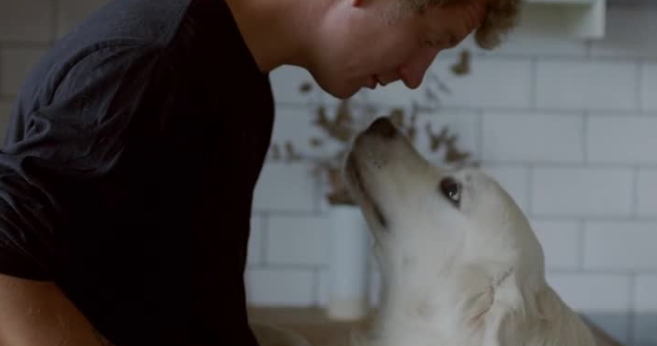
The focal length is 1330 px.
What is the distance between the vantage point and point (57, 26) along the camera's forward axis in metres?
2.61

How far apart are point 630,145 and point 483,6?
140 cm

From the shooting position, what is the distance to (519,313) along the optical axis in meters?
1.40

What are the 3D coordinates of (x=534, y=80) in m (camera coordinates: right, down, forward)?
(0.41, -0.19, 2.69)

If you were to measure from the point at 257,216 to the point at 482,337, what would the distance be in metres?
1.29

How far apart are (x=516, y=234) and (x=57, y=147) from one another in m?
0.60

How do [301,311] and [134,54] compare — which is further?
[301,311]

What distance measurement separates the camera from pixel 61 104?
3.67 ft

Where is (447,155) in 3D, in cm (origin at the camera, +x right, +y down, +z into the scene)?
(23, -3, 260)

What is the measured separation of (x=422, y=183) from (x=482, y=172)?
75 mm

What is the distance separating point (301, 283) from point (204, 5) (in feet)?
5.07

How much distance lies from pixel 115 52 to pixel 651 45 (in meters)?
1.78

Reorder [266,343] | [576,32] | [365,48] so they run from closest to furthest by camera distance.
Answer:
1. [365,48]
2. [266,343]
3. [576,32]

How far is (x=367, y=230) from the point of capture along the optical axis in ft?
8.33

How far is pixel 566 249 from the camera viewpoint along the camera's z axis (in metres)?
2.71

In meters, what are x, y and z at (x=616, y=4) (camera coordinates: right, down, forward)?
(0.58, -0.34, 2.68)

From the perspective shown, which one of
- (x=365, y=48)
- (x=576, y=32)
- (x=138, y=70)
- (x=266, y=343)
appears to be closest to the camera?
(x=138, y=70)

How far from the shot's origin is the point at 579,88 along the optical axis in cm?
270

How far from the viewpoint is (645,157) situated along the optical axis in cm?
272

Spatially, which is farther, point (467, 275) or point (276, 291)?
point (276, 291)

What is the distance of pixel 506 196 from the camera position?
1546 mm

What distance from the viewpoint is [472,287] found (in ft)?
4.83

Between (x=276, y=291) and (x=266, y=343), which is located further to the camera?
(x=276, y=291)
